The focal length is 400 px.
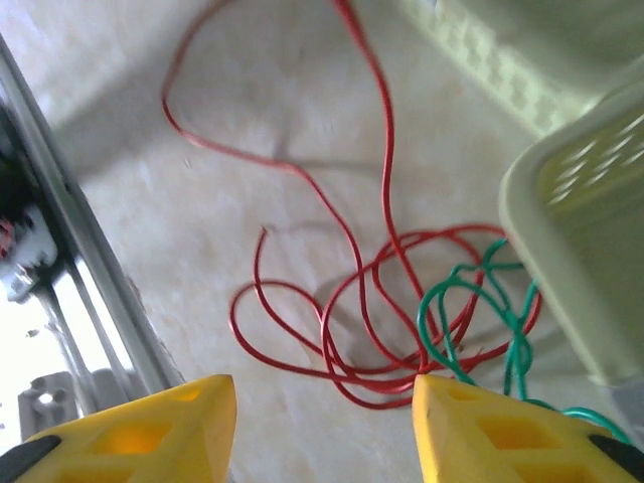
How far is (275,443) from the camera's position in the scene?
22.0 cm

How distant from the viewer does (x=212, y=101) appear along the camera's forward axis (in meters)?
0.274

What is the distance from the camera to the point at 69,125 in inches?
13.09

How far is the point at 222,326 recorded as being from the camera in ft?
0.802

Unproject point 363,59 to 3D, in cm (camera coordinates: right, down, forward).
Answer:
(2.4, -11.0, 23.3)

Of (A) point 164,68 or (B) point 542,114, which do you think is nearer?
(B) point 542,114

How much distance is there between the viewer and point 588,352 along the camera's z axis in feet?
0.333

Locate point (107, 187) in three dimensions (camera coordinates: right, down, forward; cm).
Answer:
(-16.6, -4.5, 30.4)

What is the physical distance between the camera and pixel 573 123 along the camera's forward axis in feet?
0.360

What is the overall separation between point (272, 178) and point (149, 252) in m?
0.106

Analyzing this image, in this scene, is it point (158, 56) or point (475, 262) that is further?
point (158, 56)

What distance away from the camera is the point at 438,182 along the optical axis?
0.206 meters

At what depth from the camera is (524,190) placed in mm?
112

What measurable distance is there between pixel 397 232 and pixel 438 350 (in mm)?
63

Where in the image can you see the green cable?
[422,314]

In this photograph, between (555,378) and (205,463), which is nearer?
(205,463)

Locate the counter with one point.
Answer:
(151,221)

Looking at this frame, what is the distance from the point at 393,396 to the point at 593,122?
0.487 feet

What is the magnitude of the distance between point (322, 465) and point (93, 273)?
0.715ft
